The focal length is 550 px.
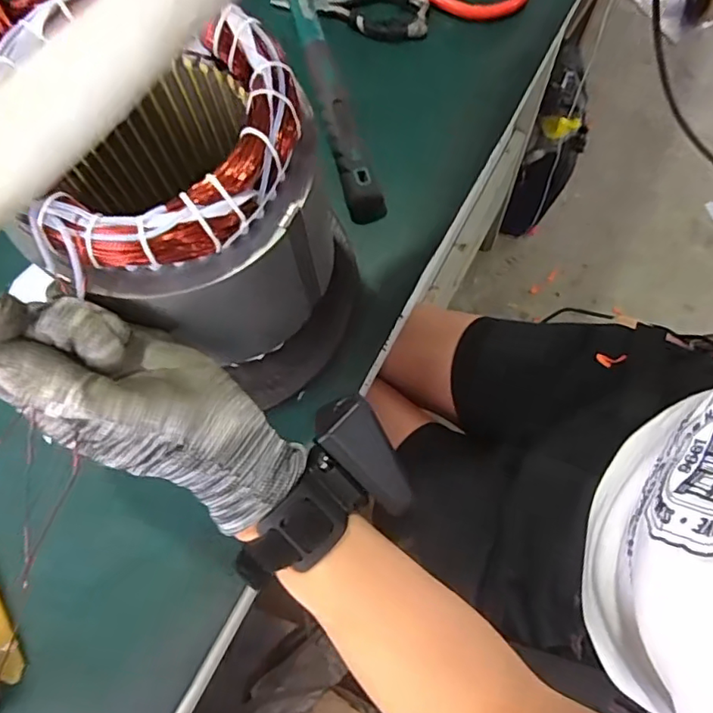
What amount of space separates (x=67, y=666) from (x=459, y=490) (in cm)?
32.0

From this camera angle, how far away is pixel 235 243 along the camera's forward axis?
27.5cm

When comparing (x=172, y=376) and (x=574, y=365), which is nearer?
(x=172, y=376)

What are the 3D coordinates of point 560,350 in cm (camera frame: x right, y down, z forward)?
(21.6, -0.6, 57.2)

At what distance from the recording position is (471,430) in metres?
0.601

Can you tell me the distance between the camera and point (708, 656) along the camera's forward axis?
0.201 m

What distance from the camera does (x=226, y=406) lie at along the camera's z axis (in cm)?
27.0

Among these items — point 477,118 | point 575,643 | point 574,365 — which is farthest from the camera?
point 574,365

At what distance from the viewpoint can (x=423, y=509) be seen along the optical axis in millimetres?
480

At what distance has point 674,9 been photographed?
1.358 meters

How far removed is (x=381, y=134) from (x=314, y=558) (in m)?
0.321

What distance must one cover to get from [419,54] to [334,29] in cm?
7.1

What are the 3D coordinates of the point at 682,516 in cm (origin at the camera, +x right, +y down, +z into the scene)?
(14.9, 7.3, 23.7)

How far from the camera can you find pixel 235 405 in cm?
27.6

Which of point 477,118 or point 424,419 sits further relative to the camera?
point 424,419

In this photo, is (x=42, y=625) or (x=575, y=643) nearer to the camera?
(x=42, y=625)

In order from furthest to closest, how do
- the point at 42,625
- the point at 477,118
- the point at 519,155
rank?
the point at 519,155 > the point at 477,118 > the point at 42,625

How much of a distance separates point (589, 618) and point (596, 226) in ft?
3.262

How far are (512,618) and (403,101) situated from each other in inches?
16.86

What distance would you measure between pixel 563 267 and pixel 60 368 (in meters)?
1.113

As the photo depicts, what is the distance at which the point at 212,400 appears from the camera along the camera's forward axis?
10.48 inches

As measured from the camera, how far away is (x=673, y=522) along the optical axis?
0.785 feet

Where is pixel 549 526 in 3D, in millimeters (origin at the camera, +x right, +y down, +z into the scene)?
(162, 143, 442)
